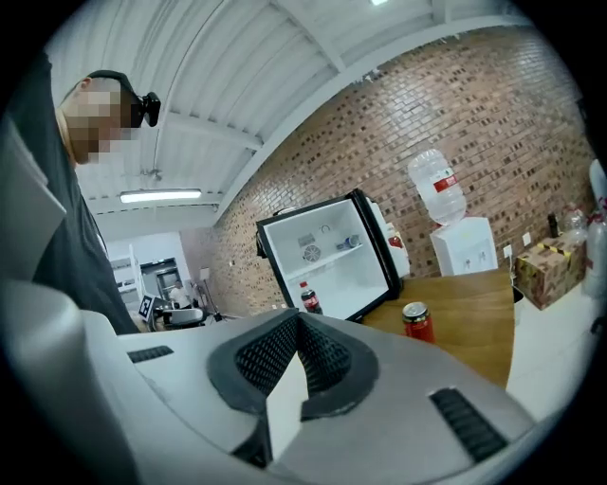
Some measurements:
(1) Along the camera's viewing axis, how much farther is pixel (286, 252) than the cola bottle at (307, 296)? Answer in centimeters. Round it. If something is missing from the image, reply none.
Solution: approx. 16 centimetres
